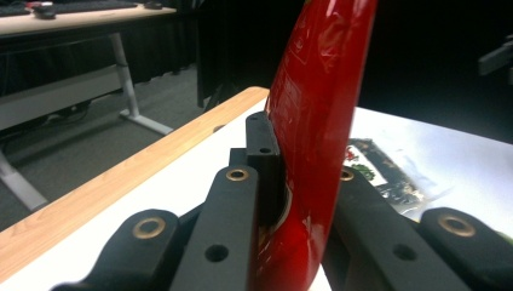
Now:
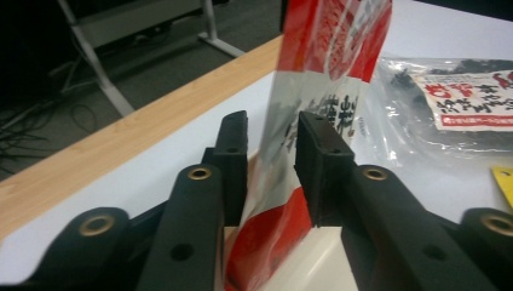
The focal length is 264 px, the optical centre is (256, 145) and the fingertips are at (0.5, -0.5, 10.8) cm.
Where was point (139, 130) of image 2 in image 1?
[42, 230]
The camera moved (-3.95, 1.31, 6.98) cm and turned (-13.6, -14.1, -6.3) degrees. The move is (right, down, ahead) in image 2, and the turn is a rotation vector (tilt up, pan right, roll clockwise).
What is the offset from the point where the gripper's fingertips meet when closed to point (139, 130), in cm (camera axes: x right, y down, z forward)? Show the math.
Same point in image 1: (42, 230)
Lens distortion: small, but the parallax is too slight for a reliable depth
Depth ≈ 32.8 cm
Right of the camera = (x − centre x) × depth / focal length = (139 − 256) × 32.8 / 264 = -14.5 cm
Down from the camera = (y − centre y) × depth / focal length = (130 − 145) × 32.8 / 264 = -1.9 cm
From the fingertips = (right, down, depth) − fingertips = (-14.5, -1.9, 32.8) − (0.5, -0.5, 10.8) = (-15.0, -1.4, 22.0) cm
Between the fingers? no
